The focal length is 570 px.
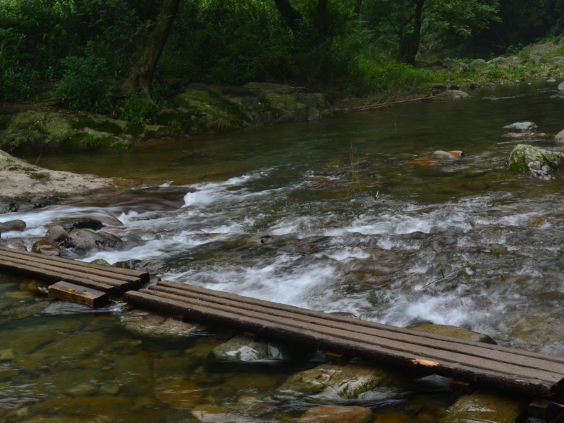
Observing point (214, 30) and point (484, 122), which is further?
point (214, 30)

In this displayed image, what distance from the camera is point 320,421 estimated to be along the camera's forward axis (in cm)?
269

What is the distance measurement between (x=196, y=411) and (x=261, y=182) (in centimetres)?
621

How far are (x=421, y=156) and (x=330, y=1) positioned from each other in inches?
463

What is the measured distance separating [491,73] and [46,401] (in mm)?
26722

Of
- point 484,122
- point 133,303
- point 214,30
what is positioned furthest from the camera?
point 214,30

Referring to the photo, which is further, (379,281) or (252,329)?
(379,281)

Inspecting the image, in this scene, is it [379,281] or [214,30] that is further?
[214,30]

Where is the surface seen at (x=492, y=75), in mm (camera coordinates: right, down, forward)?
(9409, -6078, 26123)

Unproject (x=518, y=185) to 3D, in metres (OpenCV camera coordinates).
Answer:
(2.95, -0.33, 7.31)

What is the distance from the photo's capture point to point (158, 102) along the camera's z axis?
15.1 meters

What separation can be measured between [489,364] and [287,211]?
4331 mm

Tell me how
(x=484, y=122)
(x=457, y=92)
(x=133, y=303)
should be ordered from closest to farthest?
1. (x=133, y=303)
2. (x=484, y=122)
3. (x=457, y=92)

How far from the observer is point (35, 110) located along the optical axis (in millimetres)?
13669

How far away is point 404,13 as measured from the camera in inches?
1092

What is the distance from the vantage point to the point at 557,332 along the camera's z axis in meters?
3.56

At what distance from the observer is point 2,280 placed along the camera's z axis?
15.8 feet

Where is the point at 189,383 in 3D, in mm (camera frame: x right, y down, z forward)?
(-503, 937, 3099)

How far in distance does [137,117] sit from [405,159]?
296 inches

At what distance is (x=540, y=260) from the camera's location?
15.6 feet

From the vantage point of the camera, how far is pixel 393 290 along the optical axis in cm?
437

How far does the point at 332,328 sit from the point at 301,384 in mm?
453

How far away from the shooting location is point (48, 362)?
331 centimetres
